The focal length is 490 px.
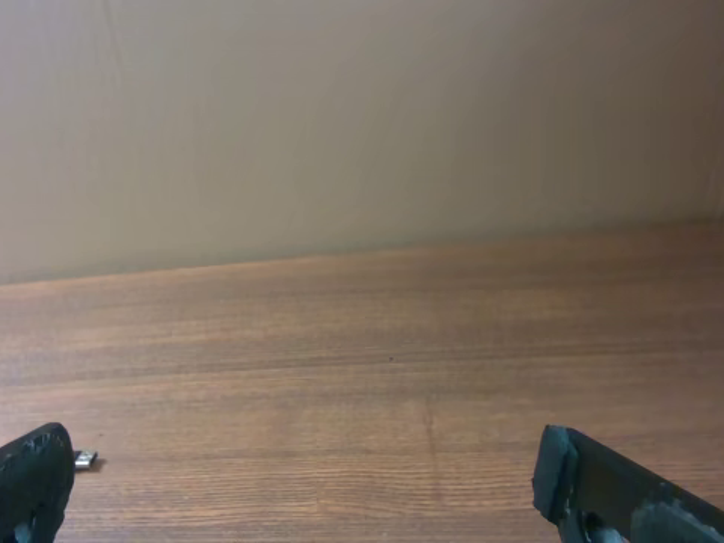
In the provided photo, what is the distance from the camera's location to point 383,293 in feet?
1.741

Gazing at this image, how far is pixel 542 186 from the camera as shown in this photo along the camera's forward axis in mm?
626

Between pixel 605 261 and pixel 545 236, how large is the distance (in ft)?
0.297

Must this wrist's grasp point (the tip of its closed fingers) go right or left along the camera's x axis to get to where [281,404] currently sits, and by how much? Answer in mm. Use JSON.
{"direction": "left", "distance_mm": 54}

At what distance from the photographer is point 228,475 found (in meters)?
0.320

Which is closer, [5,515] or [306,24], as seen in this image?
[5,515]

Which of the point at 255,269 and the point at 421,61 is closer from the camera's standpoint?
the point at 421,61

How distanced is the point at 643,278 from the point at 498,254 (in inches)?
5.81

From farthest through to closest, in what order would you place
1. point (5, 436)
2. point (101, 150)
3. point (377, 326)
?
point (101, 150)
point (377, 326)
point (5, 436)

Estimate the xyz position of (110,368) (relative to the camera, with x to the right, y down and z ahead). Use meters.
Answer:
(-0.233, 0.091, 0.433)

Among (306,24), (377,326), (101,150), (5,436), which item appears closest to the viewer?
(5,436)

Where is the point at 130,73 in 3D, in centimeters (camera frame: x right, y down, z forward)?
(-26.2, -22.5, 52.8)

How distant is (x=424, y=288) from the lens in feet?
1.757

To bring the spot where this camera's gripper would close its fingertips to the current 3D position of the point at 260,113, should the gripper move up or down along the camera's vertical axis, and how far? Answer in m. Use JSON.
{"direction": "up", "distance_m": 0.218}

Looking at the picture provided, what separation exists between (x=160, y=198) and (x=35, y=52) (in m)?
0.209

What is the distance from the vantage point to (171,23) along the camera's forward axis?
510mm

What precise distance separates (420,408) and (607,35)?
0.458 m

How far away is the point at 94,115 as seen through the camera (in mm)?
545

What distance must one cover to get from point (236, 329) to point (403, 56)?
349mm

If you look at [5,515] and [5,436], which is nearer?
[5,515]

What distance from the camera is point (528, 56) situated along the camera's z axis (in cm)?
55.8

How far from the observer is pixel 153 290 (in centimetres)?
57.2

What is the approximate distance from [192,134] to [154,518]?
0.424m

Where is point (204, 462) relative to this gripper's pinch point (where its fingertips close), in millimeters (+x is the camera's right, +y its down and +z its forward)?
(-100, 98, 236)

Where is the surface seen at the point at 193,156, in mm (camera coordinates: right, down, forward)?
(-204, -140, 575)

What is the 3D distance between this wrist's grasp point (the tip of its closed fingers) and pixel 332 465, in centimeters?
25.0

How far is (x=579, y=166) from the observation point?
0.619 m
